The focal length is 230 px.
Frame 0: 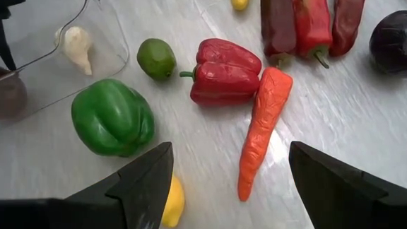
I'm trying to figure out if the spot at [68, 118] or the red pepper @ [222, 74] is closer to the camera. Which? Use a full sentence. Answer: When the spot at [68, 118] and the red pepper @ [222, 74] are compared by distance to the camera, the closer is the red pepper @ [222, 74].
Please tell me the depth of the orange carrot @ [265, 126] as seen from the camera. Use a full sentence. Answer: From the viewpoint of this photo, the orange carrot @ [265, 126] is 23.7 centimeters away.
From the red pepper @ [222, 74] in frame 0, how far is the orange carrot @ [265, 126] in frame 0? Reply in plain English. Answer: Straight-line distance, the red pepper @ [222, 74] in frame 0 to the orange carrot @ [265, 126] in frame 0: 7.0 centimeters.
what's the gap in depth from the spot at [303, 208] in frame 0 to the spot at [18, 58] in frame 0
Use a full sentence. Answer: The extra depth of the spot at [18, 58] in frame 0 over the spot at [303, 208] in frame 0 is 13.8 centimeters.
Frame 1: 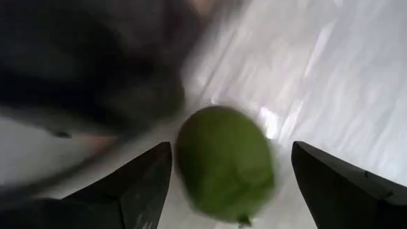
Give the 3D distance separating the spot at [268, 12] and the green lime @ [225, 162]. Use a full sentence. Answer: From the spot at [268, 12] to the green lime @ [225, 162] it is 10.2 centimeters.
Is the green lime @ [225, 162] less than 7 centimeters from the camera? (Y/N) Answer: N
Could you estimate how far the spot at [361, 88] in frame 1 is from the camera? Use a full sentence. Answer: The camera is separated from the spot at [361, 88] in frame 1 by 13.9 centimeters.
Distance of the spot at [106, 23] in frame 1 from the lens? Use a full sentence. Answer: The depth at the spot at [106, 23] in frame 1 is 13.5 centimeters.
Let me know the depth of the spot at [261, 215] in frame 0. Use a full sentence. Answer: The distance from the camera to the spot at [261, 215] in frame 0 is 24.2 centimeters.
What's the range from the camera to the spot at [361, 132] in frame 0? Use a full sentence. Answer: The photo places the spot at [361, 132] in frame 0 at a depth of 25.0 centimeters.
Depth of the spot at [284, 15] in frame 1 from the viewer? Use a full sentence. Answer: The range from the camera to the spot at [284, 15] in frame 1 is 14.5 centimeters.
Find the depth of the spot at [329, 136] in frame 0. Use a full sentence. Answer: The camera is separated from the spot at [329, 136] in frame 0 by 25.5 centimeters.
